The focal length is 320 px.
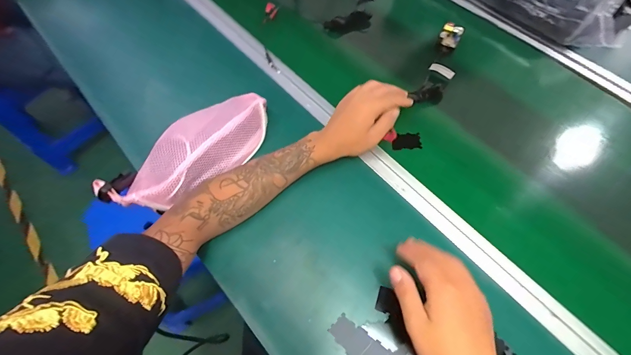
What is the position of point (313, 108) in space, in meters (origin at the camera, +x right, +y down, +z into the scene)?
(-0.003, -0.128, 0.592)

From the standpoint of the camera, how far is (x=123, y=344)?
0.836 feet

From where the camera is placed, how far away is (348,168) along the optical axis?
520 millimetres

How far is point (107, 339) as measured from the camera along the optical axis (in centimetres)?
24.4

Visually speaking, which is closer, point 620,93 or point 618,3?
point 618,3

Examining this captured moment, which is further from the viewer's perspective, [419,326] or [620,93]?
[620,93]

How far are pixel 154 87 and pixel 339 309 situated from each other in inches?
47.74

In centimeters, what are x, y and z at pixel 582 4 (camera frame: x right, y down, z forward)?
(49.8, -32.3, 59.4)

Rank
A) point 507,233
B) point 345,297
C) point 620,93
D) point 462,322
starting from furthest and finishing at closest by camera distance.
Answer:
point 507,233 > point 620,93 > point 345,297 > point 462,322

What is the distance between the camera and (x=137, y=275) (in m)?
0.31

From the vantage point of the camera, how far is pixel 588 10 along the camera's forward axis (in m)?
0.59

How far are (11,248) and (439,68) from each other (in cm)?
156.1

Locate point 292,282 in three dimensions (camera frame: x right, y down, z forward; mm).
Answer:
(-33, 150, 453)

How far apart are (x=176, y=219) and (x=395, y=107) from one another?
357 millimetres

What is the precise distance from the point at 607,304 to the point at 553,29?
65.7cm

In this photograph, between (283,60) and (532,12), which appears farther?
(283,60)

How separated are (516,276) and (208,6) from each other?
3.514ft

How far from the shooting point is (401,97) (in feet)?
1.67

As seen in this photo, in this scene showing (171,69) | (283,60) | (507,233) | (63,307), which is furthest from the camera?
(171,69)

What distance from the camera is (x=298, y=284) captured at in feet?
1.49

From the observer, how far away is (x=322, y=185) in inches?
20.21

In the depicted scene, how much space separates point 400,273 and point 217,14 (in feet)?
3.29

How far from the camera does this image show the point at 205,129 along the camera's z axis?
0.55m
